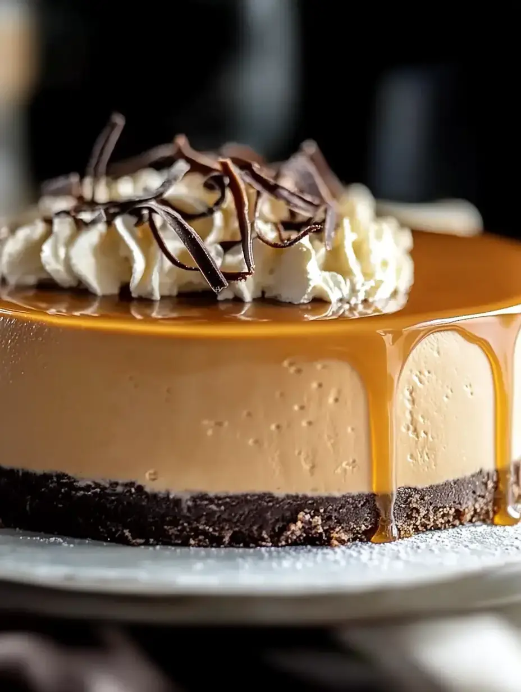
distance from camera to the chocolate curl seen at column 241, row 212 (metres)?
About 0.409 meters

Is the spot at pixel column 362, row 492 less than 0.9 meters away from where the picture was taken? Write 1 for yes and 0 for no.
1

How far away does the spot at pixel column 279, row 441 sit from the point where this was shot (metres)?
About 0.387 meters

What distance separates the spot at pixel column 215, row 382 from the camera (metres)?
About 0.384 meters

Checking: how far is the chocolate curl seen at column 241, row 212 from the spot at pixel column 362, row 492 (metres)?
About 0.085 meters

Say the depth of the spot at pixel column 431, row 454. Report lengths in metres.
About 0.398 meters

